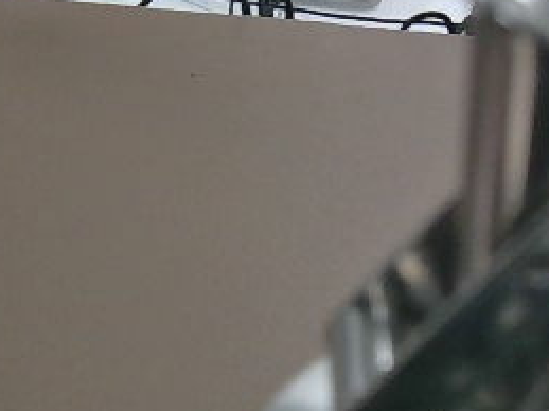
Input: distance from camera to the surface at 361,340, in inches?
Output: 7.3
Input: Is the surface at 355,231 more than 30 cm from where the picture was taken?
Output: yes
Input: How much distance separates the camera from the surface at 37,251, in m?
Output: 0.468
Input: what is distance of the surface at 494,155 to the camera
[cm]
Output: 15.7
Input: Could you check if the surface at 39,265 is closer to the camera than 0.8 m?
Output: yes
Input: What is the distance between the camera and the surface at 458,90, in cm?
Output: 59.4
